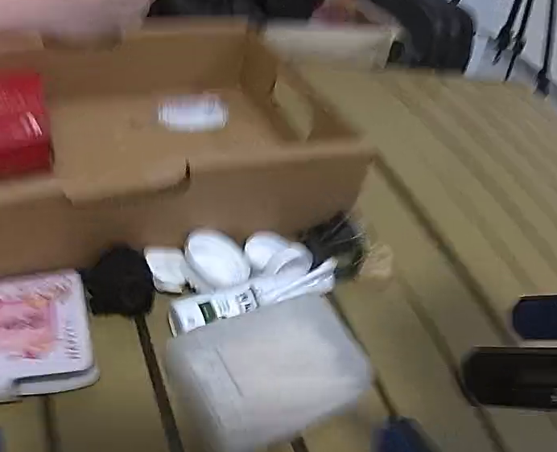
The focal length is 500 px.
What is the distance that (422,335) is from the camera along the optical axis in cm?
30.7

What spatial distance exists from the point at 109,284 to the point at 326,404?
13.2 centimetres

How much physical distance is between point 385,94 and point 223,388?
0.441 meters

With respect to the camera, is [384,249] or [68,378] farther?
[384,249]

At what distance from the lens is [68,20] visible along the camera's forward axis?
1.349ft

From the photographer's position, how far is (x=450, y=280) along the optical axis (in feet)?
1.150

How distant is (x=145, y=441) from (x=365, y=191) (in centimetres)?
26.7

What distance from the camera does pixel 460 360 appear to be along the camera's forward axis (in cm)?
29.8

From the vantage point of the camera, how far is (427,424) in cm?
26.0

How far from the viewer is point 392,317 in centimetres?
31.3

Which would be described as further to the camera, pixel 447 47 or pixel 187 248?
pixel 447 47

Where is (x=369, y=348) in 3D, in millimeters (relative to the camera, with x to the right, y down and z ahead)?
(56, 72, 290)

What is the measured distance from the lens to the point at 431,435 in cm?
25.5

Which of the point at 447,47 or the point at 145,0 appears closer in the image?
the point at 145,0

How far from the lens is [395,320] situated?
0.311 metres

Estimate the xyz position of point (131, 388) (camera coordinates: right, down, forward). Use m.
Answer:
(-0.074, 0.083, 0.236)

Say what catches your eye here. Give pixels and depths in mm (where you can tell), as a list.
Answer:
- open cardboard box (109, 191): 258 mm
- black puff (117, 283): 259 mm
- clear plastic container (266, 375)

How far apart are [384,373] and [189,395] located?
0.382 feet
